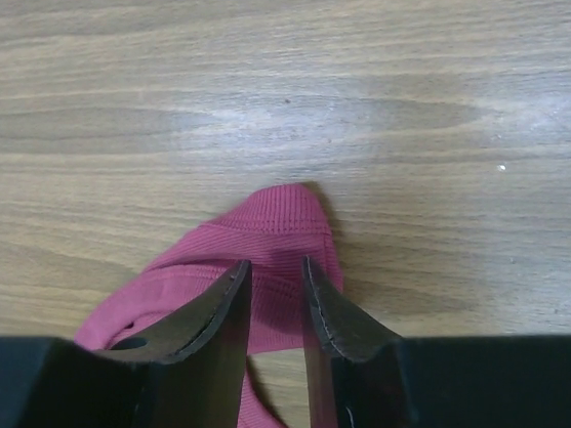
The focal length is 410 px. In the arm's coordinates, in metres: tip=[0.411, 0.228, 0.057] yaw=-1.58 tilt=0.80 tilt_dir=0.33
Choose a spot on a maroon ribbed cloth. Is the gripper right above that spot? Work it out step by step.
Maroon ribbed cloth: at (279, 226)
Where the gripper would land: (283, 263)
Error right in the image ≈ -0.001 m
Error up in the image ≈ 0.014 m
Image right, in the arm's axes = (cos(yaw), sin(yaw)) = (cos(-1.58), sin(-1.58)) = (-0.009, -1.000)
Image up, in the arm's axes = (-sin(yaw), cos(yaw)) = (1.000, -0.009)
Move = error right · image right + error up · image up = -0.001 · (-0.009, -1.000) + 0.014 · (1.000, -0.009) = (0.014, 0.001) m
Goal = tip + move = (0.411, 0.228) + (0.014, 0.001) = (0.425, 0.229) m
Length of the move = √(0.014² + 0.001²) = 0.014 m
Lined up (within 0.02 m)? 0.014 < 0.02, so yes
